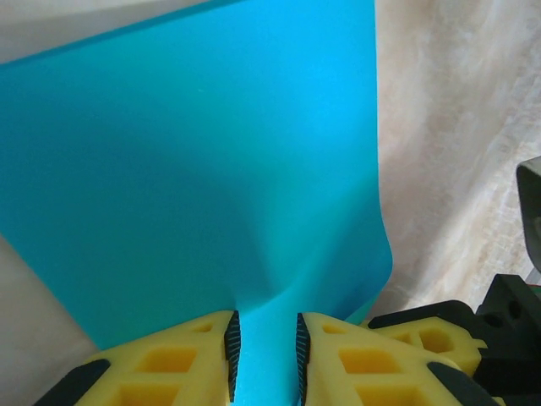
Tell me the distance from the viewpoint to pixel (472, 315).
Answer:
4.9 in
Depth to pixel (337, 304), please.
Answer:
5.2 in
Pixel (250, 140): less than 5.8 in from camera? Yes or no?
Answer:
yes
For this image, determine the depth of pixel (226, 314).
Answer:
3.4 in
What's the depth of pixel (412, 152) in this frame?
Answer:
5.2 in
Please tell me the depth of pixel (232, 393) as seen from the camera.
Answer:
3.7 in
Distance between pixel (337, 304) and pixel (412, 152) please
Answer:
2.7 in
